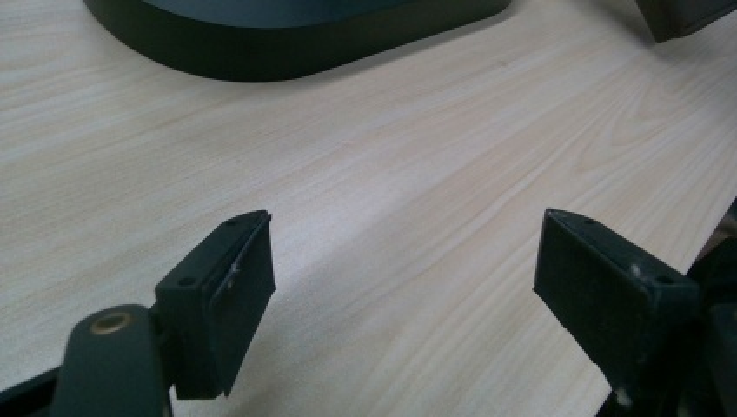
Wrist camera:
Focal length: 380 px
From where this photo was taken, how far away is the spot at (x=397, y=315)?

0.141 m

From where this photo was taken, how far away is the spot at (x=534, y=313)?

0.155 m

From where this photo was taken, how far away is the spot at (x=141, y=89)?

0.159 m

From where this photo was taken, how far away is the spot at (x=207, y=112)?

0.162 m

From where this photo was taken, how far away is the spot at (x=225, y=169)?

0.151 m

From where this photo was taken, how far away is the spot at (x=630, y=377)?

0.068 m

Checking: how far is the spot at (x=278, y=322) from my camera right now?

0.129 m

